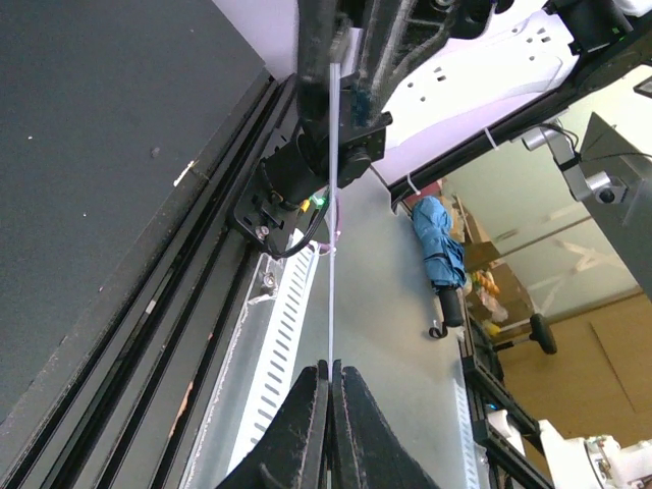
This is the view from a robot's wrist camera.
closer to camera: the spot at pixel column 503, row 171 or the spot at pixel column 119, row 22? the spot at pixel column 119, row 22
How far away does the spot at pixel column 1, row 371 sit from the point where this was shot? roughly 19.8 cm
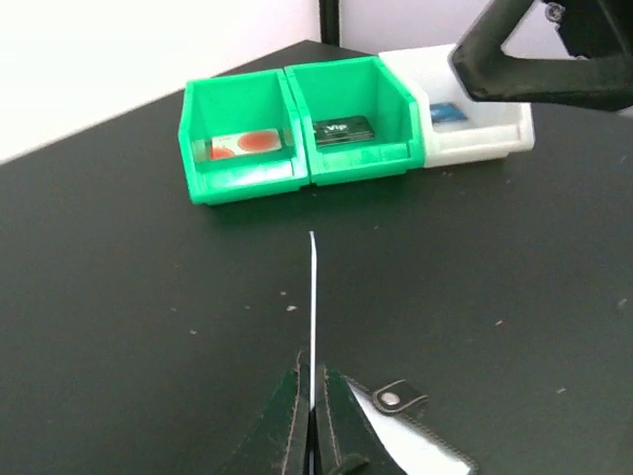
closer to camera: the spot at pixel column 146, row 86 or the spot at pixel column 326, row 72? the spot at pixel column 326, row 72
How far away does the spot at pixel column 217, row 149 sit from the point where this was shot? roughly 52.9 cm
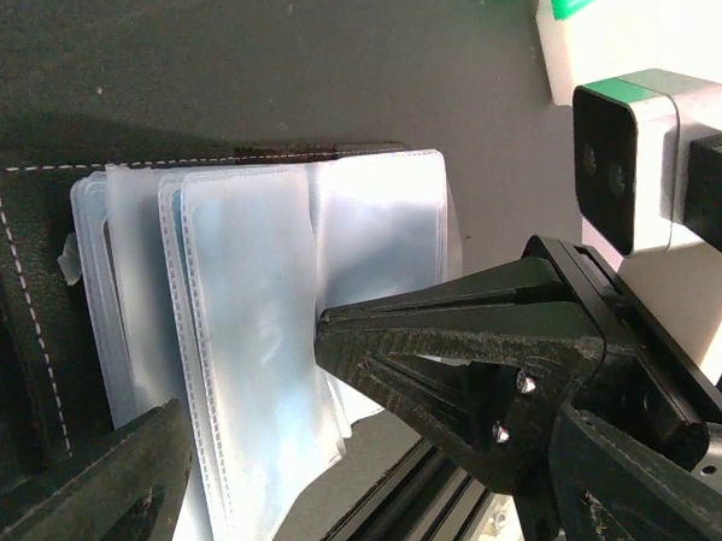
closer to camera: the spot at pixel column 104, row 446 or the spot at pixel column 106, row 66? the spot at pixel column 104, row 446
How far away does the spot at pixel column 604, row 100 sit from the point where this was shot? roughly 11.8 cm
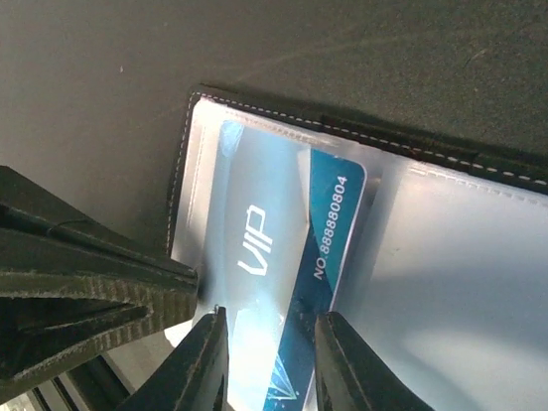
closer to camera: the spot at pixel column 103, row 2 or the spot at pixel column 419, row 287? the spot at pixel column 419, row 287
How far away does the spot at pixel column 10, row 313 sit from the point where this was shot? roughly 12.4 cm
